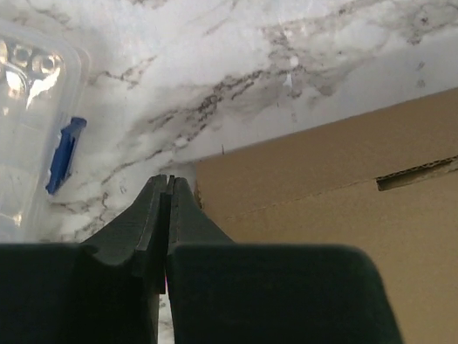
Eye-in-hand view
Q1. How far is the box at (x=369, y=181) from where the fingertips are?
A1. About 7.7 cm

